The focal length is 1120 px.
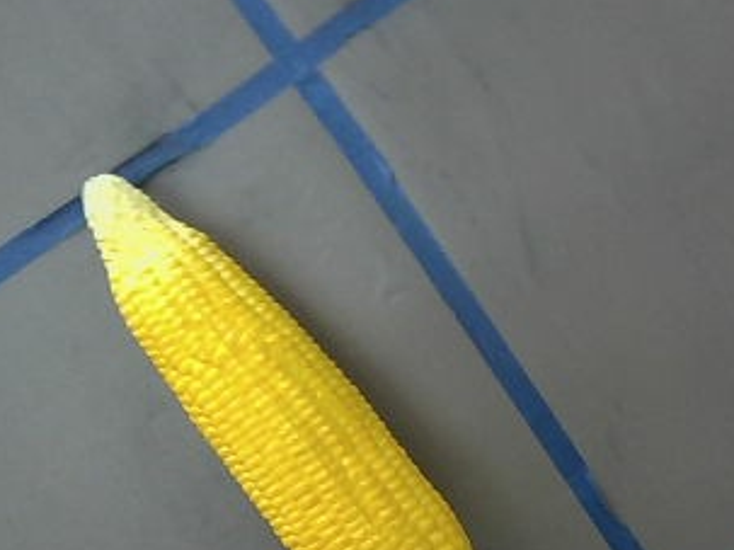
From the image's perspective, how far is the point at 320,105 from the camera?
0.398 metres

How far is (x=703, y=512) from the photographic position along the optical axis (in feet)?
1.275

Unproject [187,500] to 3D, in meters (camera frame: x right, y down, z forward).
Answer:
(-0.065, 0.082, 0.411)

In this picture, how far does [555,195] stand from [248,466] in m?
0.140

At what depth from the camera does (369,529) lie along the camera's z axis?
358mm

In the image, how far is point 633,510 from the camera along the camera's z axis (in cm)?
39.2

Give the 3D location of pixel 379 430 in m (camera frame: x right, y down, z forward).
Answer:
(0.004, 0.052, 0.376)

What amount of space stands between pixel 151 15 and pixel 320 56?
0.194 feet

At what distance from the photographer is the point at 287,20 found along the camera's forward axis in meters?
0.397

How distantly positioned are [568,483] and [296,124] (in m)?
0.159

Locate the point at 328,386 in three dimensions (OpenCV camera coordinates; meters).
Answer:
(-0.013, 0.037, 0.372)

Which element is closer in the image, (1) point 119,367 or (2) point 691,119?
(2) point 691,119

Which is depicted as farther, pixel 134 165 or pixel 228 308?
pixel 134 165

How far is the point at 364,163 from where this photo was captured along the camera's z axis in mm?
397

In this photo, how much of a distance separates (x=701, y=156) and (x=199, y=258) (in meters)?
0.173

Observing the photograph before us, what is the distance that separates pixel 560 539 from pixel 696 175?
138 mm

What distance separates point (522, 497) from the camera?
397 mm

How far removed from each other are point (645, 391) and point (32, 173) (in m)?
0.228

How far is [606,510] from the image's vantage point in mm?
393

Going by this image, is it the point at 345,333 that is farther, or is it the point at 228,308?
the point at 345,333

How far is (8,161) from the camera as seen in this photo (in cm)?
41.1
